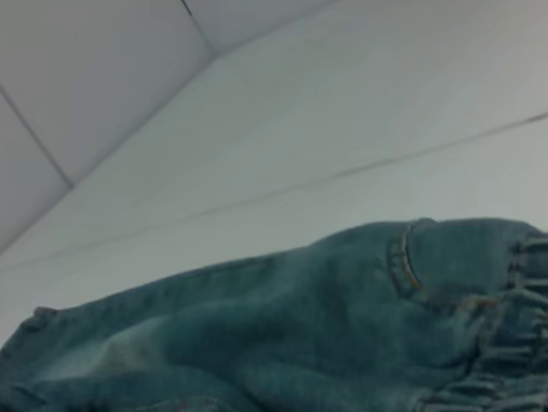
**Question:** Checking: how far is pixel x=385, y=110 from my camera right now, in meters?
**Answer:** It's about 0.691 m away.

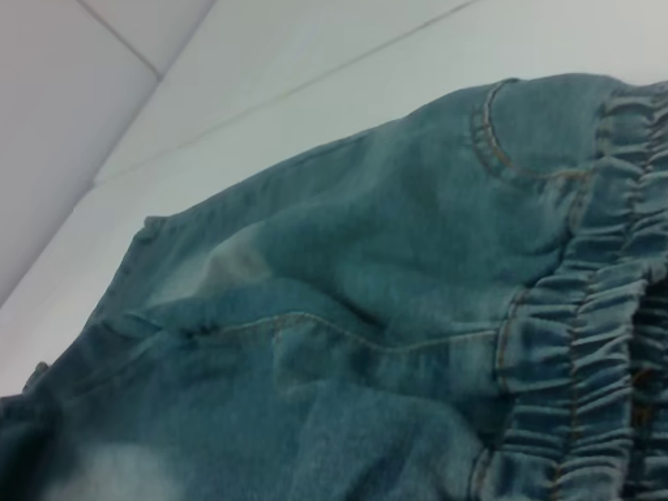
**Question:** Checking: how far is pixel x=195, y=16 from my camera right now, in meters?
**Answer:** It's about 1.101 m away.

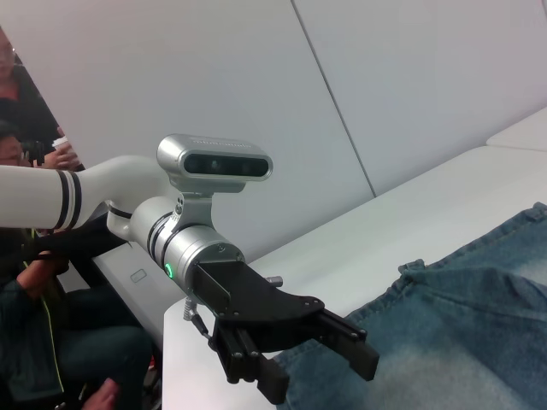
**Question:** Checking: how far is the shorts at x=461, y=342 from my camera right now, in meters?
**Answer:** It's about 0.430 m away.

